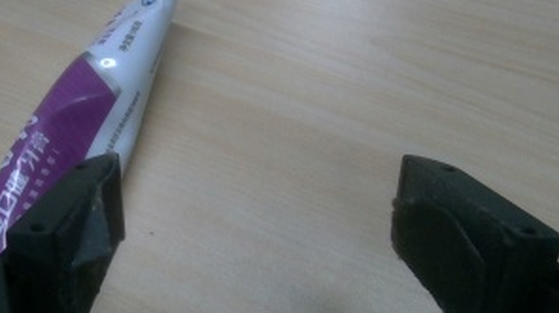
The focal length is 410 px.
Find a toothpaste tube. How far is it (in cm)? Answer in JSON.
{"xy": [84, 125], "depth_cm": 14.3}
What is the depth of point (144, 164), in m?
0.162
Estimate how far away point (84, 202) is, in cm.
7.6
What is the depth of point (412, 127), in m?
0.171
